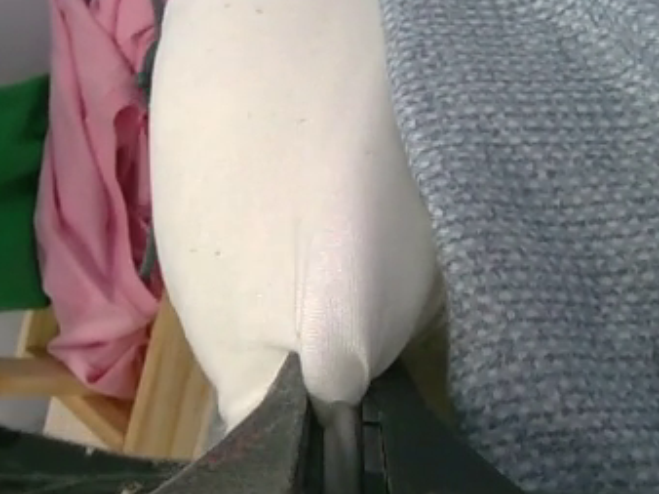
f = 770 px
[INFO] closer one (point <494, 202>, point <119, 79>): point <494, 202>
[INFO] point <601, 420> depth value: 0.116 meters
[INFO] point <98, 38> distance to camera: 0.620 meters
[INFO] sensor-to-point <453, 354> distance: 0.118 meters
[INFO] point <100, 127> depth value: 0.616 meters
